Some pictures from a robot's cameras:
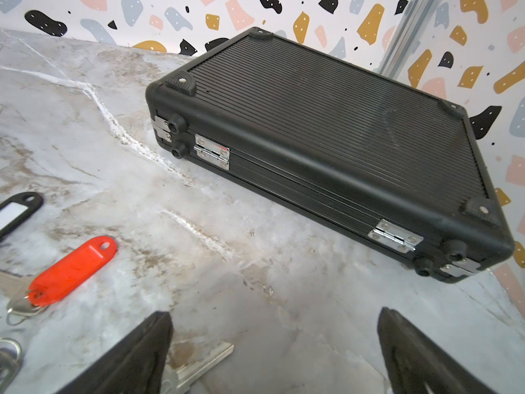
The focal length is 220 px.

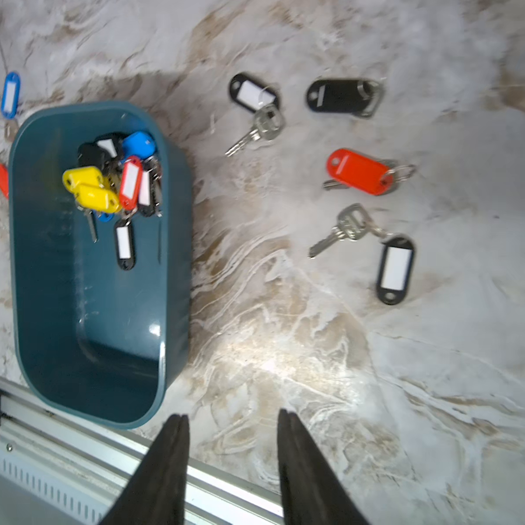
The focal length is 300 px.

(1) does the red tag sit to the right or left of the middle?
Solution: right
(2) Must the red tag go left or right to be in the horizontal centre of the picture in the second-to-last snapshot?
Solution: right
